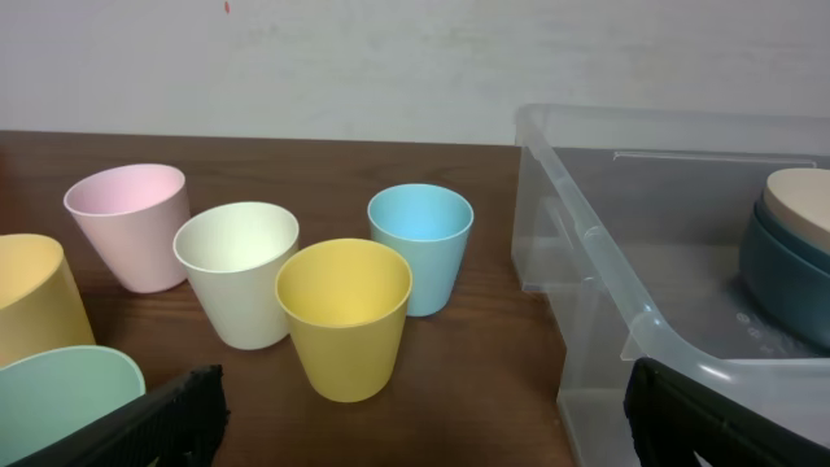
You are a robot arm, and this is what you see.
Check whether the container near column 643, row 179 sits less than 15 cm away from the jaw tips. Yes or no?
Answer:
No
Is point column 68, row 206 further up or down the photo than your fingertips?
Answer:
Up
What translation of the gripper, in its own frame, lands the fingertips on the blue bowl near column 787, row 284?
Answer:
Right: 27.2 cm; down: 9.5 cm; forward: 18.9 cm
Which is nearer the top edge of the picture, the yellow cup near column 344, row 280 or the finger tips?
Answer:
The yellow cup near column 344, row 280
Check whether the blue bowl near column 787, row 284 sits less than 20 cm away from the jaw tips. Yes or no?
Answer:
No
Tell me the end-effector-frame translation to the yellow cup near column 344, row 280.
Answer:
Left: 4.8 cm; down: 7.8 cm; forward: 16.6 cm
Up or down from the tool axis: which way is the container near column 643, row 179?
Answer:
Down
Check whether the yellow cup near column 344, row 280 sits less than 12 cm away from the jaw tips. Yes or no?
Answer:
No
